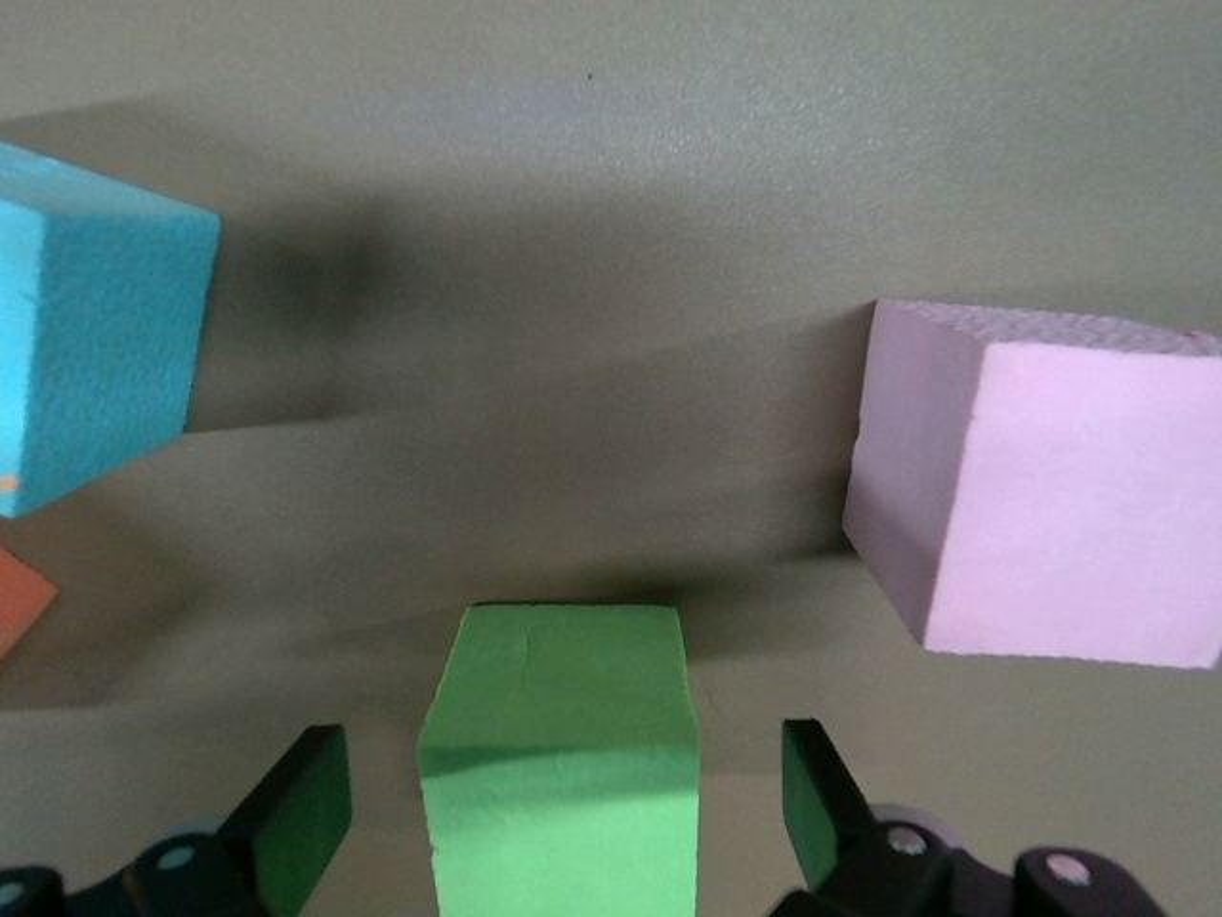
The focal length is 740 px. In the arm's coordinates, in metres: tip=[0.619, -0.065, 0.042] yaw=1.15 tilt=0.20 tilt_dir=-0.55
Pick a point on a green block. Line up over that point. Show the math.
Green block: at (560, 774)
Where the gripper would land: (566, 730)
Gap right in the picture ≈ 0.000 m
Gap up in the picture ≈ -0.002 m
Picture right, in the arm's axes = (cos(yaw), sin(yaw)) = (cos(1.15), sin(1.15)) = (0.408, 0.913)
Picture up, in the arm's axes = (-sin(yaw), cos(yaw)) = (-0.913, 0.408)
Move = gap right · picture right + gap up · picture up = 0.000 · (0.408, 0.913) + (-0.002) · (-0.913, 0.408) = (0.002, -0.001) m
Target = tip + move = (0.619, -0.065) + (0.002, -0.001) = (0.621, -0.066) m
Length of the move = √(0.002² + (-0.001)²) = 0.002 m
Lined up before moving (within 0.02 m)? 0.002 < 0.02, so yes
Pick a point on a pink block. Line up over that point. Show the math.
Pink block: at (1039, 488)
Where the gripper would land: (566, 730)
Gap right in the picture ≈ 0.089 m
Gap up in the picture ≈ 0.061 m
Picture right, in the arm's axes = (cos(yaw), sin(yaw)) = (cos(1.15), sin(1.15)) = (0.408, 0.913)
Picture up, in the arm's axes = (-sin(yaw), cos(yaw)) = (-0.913, 0.408)
Move = gap right · picture right + gap up · picture up = 0.089 · (0.408, 0.913) + 0.061 · (-0.913, 0.408) = (-0.019, 0.106) m
Target = tip + move = (0.619, -0.065) + (-0.019, 0.106) = (0.600, 0.041) m
Length of the move = √((-0.019)² + 0.106²) = 0.108 m
Lined up before moving (within 0.02 m)? 0.108 ≥ 0.02, so no
